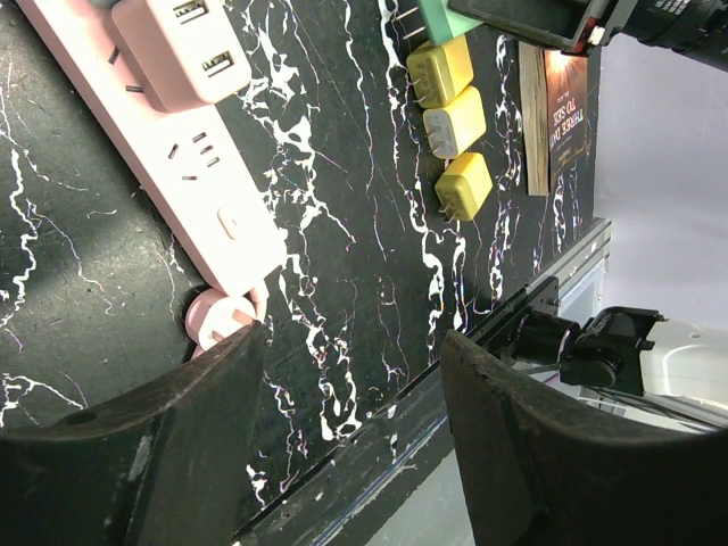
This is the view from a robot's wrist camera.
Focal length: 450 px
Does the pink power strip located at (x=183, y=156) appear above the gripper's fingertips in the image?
yes
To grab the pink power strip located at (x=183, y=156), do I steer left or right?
left
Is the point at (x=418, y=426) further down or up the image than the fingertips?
down
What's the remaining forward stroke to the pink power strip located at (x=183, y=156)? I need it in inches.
approx. 3.5 in
